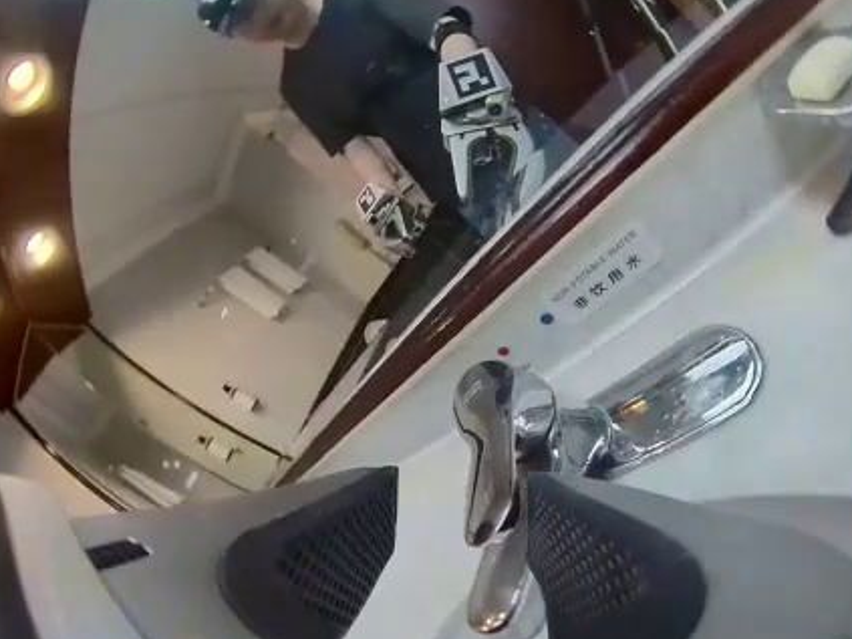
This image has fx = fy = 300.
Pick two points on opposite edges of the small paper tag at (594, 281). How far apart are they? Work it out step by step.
True size ≈ 9.6 cm
Edges: (554, 313), (651, 238)
Size in pixels = √((651 - 554)² + (313 - 238)²) = 123 px
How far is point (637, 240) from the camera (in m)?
0.20
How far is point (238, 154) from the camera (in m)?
1.36
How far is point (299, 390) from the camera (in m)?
1.30
